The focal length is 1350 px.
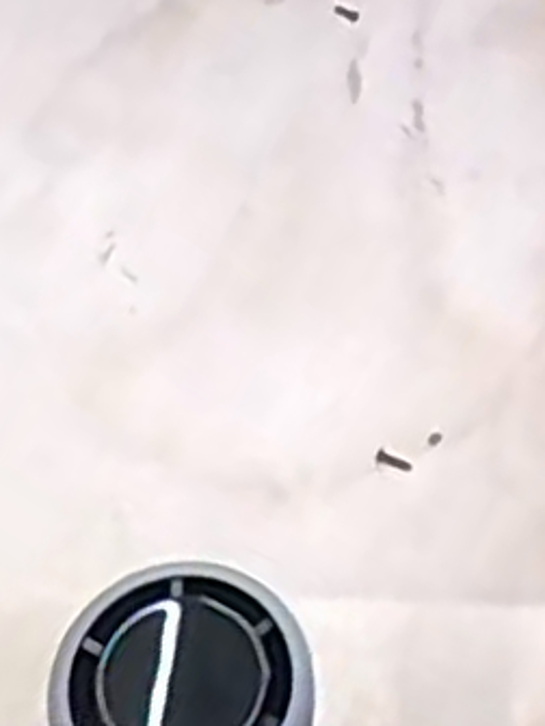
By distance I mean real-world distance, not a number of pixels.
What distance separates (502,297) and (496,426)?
0.174ft

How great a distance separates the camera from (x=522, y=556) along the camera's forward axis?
1.248 feet

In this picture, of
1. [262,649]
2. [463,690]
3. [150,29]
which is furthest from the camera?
[150,29]

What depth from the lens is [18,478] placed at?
398 mm

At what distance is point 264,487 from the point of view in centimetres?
39.8

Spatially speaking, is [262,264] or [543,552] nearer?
[543,552]

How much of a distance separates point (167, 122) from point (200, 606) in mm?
213

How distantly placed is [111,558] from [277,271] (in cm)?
11.3

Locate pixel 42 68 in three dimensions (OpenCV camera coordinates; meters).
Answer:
(-0.084, -0.108, 0.492)

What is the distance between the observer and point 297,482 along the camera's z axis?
15.75 inches

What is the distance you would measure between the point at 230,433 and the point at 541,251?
0.124 metres

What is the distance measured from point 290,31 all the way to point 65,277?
143mm

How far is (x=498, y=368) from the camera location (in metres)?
0.419

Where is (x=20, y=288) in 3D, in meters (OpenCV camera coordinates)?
(-0.079, -0.024, 0.433)

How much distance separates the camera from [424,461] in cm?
40.0

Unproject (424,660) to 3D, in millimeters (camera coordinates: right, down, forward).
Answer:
(41, 79, 367)

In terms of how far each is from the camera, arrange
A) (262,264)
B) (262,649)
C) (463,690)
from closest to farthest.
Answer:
(262,649) < (463,690) < (262,264)

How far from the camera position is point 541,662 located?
364 millimetres

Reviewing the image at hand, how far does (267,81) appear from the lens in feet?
1.628

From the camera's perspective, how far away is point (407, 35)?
1.665ft

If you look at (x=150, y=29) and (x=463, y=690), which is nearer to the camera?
(x=463, y=690)

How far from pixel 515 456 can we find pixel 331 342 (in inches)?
2.75
